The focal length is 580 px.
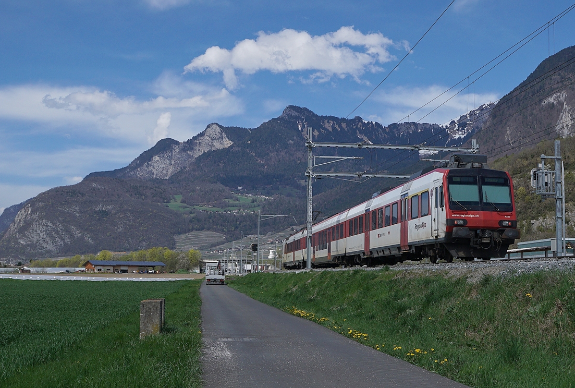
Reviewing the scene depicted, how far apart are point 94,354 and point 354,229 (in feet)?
81.8

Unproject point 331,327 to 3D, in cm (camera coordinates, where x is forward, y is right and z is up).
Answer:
(1566, 120, -360)

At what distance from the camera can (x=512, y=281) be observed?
12309 mm

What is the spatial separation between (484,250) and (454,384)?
13.9 metres

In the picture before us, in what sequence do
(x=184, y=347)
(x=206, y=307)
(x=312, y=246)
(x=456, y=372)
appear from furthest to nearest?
(x=312, y=246)
(x=206, y=307)
(x=184, y=347)
(x=456, y=372)

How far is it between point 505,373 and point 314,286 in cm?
2016

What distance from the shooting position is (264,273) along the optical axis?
62.0 meters

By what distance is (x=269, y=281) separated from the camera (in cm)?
4659

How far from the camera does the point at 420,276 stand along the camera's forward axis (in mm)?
17180

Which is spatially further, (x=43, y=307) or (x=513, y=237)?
(x=43, y=307)

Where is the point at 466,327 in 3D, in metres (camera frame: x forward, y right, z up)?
(12.05, 3.72, -2.76)

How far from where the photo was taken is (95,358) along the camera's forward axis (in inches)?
392

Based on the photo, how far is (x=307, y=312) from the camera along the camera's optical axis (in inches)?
849

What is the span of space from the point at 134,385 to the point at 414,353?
516cm

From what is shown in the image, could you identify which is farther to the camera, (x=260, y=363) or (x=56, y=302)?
(x=56, y=302)

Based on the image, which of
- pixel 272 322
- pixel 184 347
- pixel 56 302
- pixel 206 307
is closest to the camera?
pixel 184 347

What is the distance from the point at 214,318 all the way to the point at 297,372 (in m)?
11.3

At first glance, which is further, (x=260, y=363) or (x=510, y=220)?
(x=510, y=220)

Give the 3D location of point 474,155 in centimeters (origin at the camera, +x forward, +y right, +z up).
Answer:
(2221, 712, 148)

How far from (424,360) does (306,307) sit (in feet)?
47.0

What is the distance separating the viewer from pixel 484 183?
70.6 ft

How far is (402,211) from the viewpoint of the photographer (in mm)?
25440

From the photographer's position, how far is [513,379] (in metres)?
8.08
